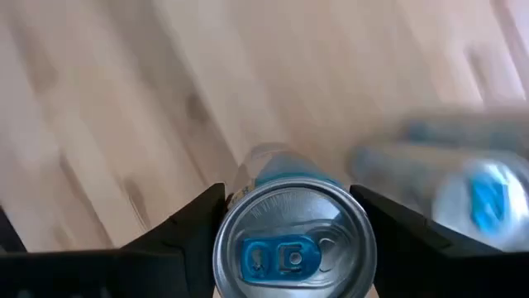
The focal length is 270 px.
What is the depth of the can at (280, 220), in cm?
8.0
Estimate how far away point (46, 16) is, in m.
0.283
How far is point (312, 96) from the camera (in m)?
0.246
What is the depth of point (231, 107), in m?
0.247
